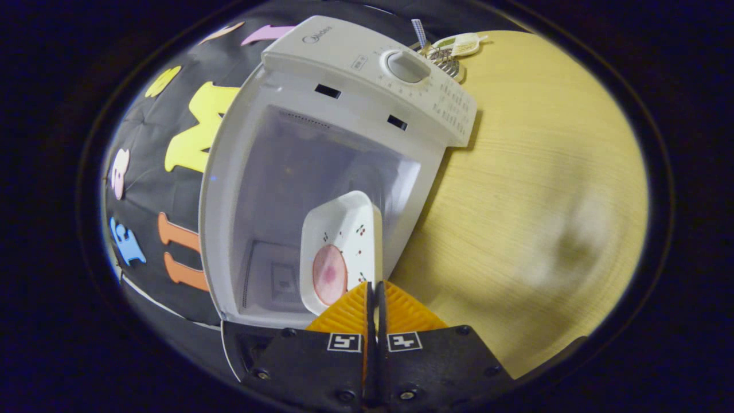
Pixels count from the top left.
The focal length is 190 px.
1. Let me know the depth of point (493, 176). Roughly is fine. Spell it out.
seventeen centimetres
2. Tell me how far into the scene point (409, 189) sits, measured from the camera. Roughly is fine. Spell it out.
twenty-one centimetres
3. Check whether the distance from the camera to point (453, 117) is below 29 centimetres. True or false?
true
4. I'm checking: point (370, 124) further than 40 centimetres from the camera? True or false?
false
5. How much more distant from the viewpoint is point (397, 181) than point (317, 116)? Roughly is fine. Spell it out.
nine centimetres
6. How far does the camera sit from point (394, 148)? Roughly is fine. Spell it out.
nineteen centimetres
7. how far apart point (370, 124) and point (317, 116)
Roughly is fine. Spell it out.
five centimetres
